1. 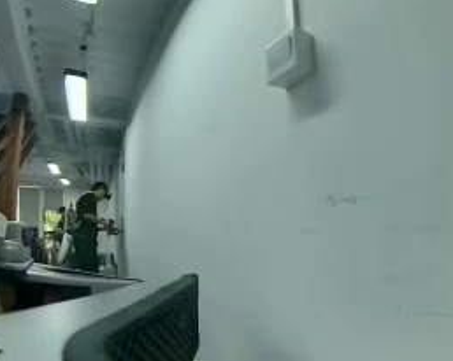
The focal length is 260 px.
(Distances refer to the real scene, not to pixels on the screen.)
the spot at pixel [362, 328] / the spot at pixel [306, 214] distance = 0.200m.
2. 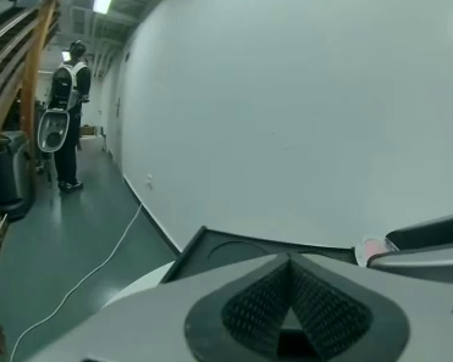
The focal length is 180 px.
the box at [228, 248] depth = 0.261m.
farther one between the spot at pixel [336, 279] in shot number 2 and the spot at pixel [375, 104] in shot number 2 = The spot at pixel [375, 104] in shot number 2.
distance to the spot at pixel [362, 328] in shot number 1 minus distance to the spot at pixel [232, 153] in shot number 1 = -0.372m.
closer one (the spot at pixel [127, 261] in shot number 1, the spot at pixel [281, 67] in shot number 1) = The spot at pixel [281, 67] in shot number 1.
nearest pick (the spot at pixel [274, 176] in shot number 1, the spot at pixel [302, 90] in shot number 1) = The spot at pixel [302, 90] in shot number 1.
